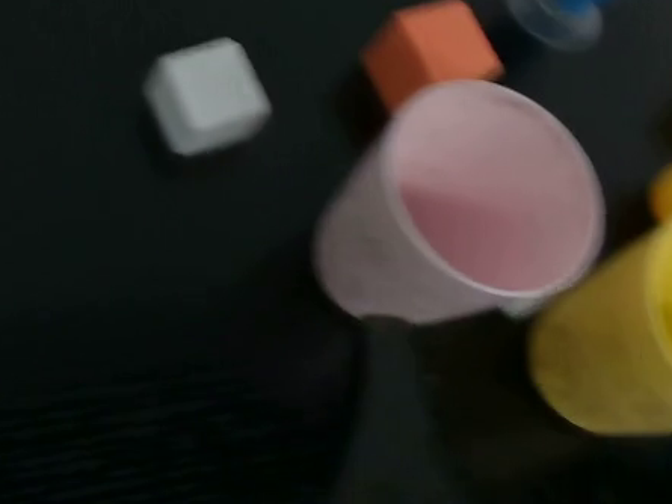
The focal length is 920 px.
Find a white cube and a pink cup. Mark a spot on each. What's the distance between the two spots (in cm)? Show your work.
White cube: pixel (207, 94), depth ≈ 37.1 cm
Pink cup: pixel (465, 204), depth ≈ 34.8 cm
Offset in the image plane ≈ 10.7 cm
Depth offset = 37.1 - 34.8 = 2.3 cm
Straight-line distance = √(offset in the image plane² + depth offset²) = √(10.7² + 2.3²) = 10.9 cm
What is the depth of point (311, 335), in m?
0.359
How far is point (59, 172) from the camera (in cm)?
36.6
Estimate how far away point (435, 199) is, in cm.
35.8
